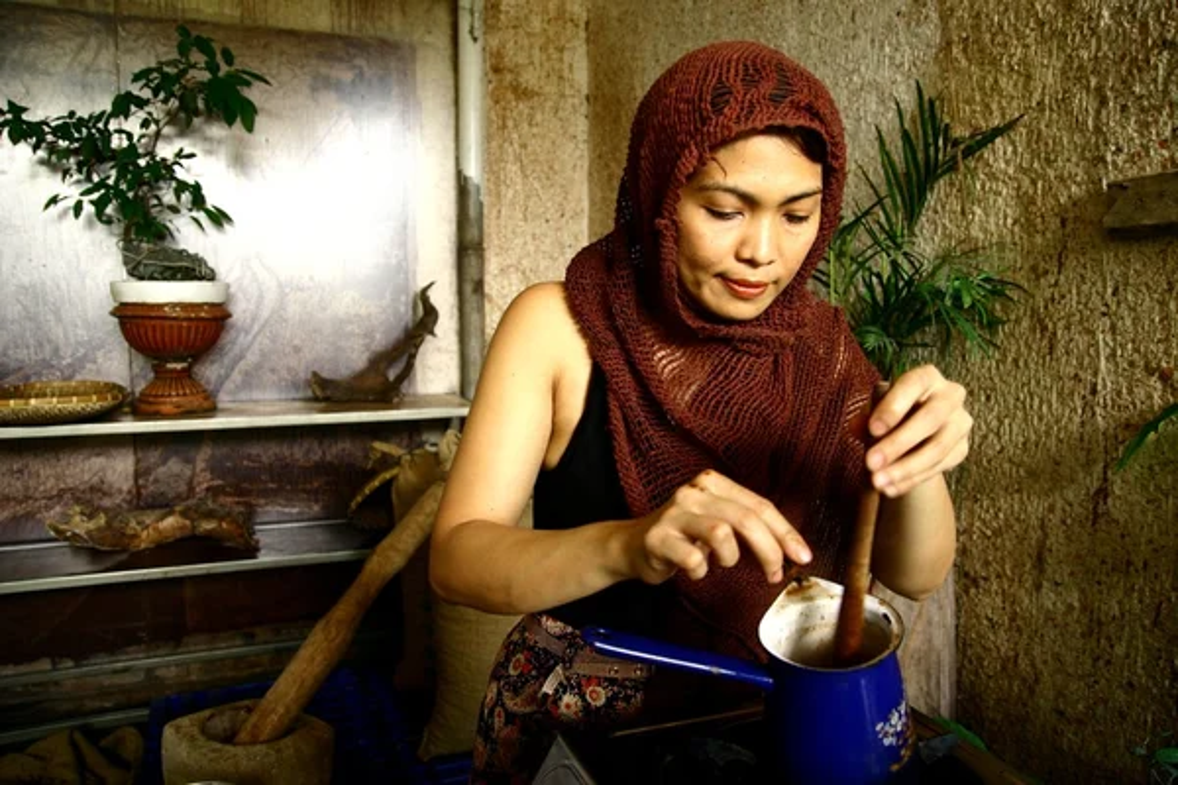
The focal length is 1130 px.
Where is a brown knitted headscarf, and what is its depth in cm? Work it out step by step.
Pixel: (725, 366)
Edge pixels: (696, 53), (760, 654)
Apparent size = sqrt((760 - 696)^2 + (654 - 53)^2) = 604 px
Actual size: about 52.0 cm
Distance = focal length * actual size / apparent size = 1130 * 52.0 / 604 = 97.3 cm
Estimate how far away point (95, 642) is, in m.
2.148
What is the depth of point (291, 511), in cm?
229.7
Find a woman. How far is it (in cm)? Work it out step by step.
Pixel: (684, 413)
Edge pixels: (525, 778), (813, 77)
Apparent size = sqrt((813 - 525)^2 + (778 - 77)^2) = 758 px
Actual size: about 63.9 cm
Distance = focal length * actual size / apparent size = 1130 * 63.9 / 758 = 95.3 cm
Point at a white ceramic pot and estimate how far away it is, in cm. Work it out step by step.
Pixel: (169, 291)
Edge pixels: (110, 291), (228, 291)
Apparent size = 228 - 110 = 118 px
Actual size: about 20.0 cm
Distance = focal length * actual size / apparent size = 1130 * 20.0 / 118 = 191.5 cm
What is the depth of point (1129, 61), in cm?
102.5
